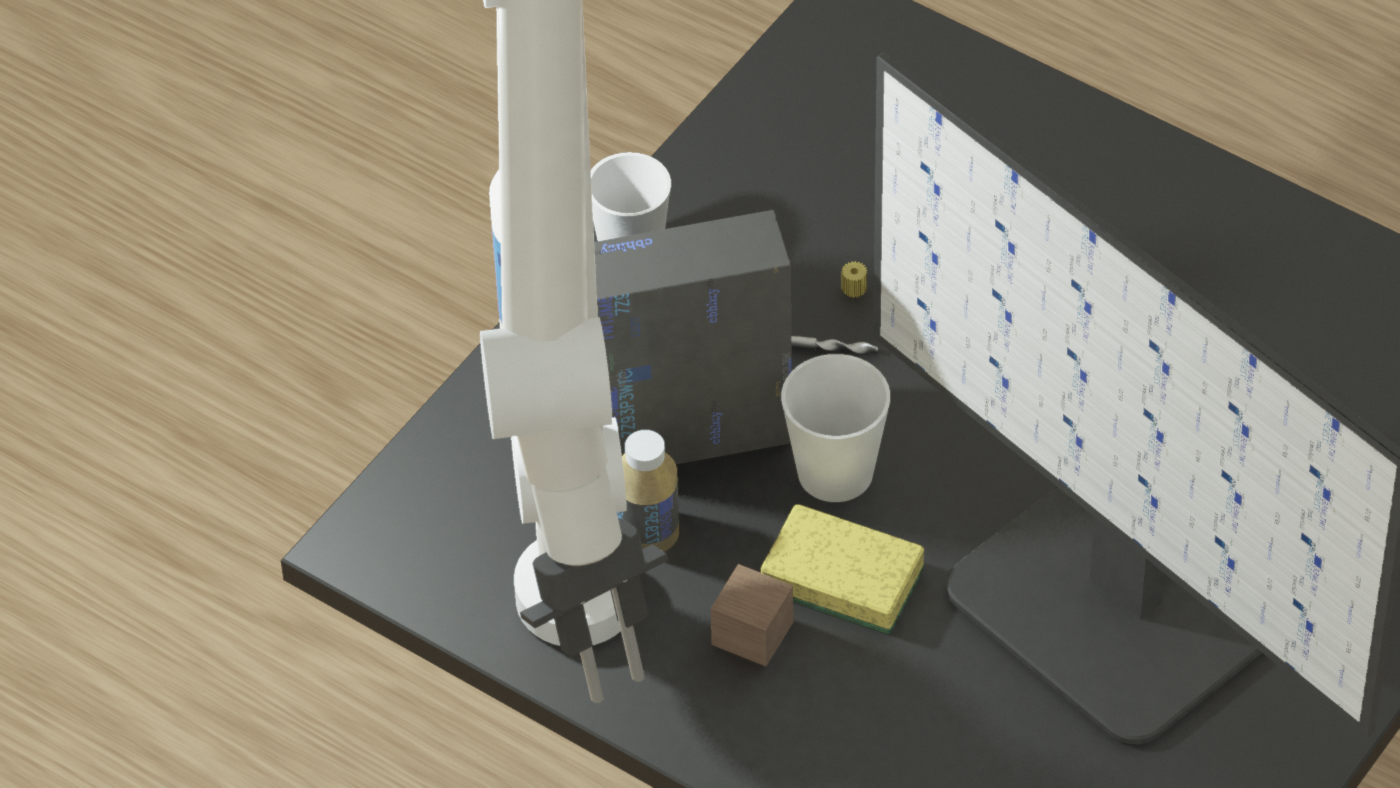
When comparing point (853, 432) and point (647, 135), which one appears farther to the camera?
point (647, 135)

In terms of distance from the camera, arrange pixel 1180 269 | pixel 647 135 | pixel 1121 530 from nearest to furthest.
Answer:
pixel 1121 530
pixel 1180 269
pixel 647 135

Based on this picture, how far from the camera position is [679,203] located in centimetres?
412.6

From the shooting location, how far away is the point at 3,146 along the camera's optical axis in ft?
16.377

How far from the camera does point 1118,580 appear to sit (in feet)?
12.559

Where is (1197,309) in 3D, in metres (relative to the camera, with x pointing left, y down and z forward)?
(-0.350, -0.059, 3.494)

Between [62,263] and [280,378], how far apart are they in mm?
268

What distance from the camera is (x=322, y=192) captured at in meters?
4.945

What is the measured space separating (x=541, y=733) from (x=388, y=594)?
2.216 ft

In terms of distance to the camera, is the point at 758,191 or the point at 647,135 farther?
the point at 647,135

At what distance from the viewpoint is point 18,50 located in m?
5.074

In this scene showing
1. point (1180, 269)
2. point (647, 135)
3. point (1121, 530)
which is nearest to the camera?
point (1121, 530)

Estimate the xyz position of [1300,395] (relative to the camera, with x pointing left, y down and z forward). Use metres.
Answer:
(-0.417, 0.001, 3.451)

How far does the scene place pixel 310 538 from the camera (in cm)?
391.3

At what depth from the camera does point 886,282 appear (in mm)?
3826

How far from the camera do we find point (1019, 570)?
3.868m

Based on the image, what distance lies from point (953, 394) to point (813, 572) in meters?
0.175

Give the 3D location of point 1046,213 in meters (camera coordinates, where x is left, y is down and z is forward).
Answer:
(-0.250, -0.130, 3.580)

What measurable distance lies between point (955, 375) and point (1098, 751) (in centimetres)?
30.9

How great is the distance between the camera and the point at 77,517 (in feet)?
15.401

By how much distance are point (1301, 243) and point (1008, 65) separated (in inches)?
12.16

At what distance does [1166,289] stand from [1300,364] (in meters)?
0.521
